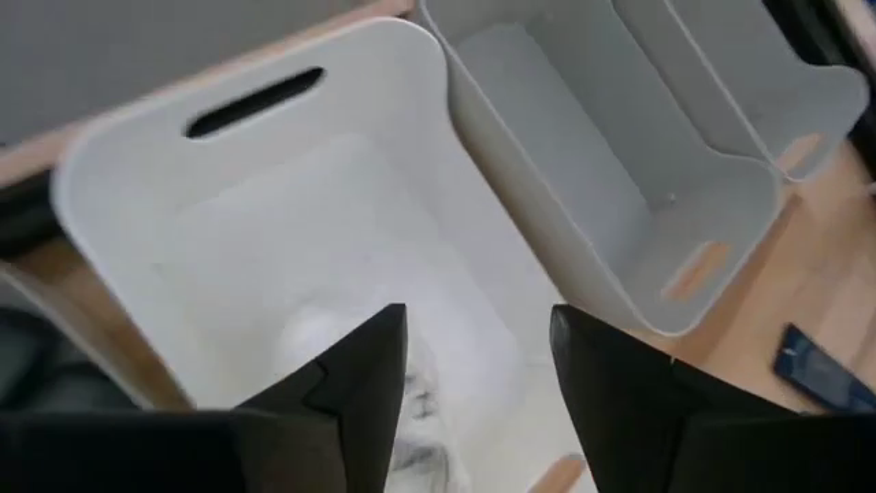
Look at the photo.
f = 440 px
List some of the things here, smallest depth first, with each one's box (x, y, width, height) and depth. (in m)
- black plastic object: [0, 171, 62, 88], 0.161 m
- black plastic object: [185, 67, 141, 73], 0.165 m
- white plastic bin: [53, 19, 507, 452], 0.205 m
- gray plastic bin: [416, 0, 366, 336], 0.299 m
- black plastic object: [773, 325, 103, 89], 0.329 m
- white plastic bin: [613, 0, 255, 182], 0.343 m

